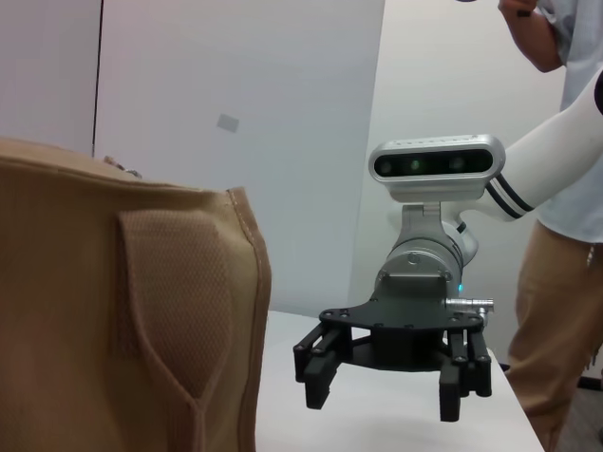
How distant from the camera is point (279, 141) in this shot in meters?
0.835

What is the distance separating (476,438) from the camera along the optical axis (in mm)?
548

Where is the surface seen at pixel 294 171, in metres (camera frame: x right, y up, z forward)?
(-0.010, 0.079, 0.838)

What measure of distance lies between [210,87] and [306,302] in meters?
0.345

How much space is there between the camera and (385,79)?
6.365ft

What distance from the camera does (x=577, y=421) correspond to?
6.453 ft

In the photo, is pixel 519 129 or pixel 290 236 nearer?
pixel 290 236

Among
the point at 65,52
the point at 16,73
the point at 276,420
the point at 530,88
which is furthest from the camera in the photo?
the point at 530,88

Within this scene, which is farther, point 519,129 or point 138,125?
point 519,129

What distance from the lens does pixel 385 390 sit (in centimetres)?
63.2

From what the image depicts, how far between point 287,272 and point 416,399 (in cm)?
30.5

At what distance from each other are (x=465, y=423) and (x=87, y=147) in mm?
643

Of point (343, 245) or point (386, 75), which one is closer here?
point (343, 245)

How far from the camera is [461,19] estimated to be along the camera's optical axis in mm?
1879

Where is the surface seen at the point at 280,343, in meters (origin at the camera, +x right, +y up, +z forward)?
(-0.027, -0.151, 0.740)

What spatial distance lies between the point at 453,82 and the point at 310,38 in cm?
122.2

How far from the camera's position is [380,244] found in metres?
2.031

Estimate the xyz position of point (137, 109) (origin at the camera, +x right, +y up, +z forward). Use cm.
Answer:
(-24.2, 17.2, 85.6)

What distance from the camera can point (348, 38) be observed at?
2.628 feet

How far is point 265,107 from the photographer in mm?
830

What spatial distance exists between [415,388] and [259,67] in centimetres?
48.0

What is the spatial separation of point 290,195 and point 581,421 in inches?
64.39

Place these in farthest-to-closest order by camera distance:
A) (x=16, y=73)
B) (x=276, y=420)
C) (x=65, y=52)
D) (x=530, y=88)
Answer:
(x=530, y=88) → (x=65, y=52) → (x=16, y=73) → (x=276, y=420)
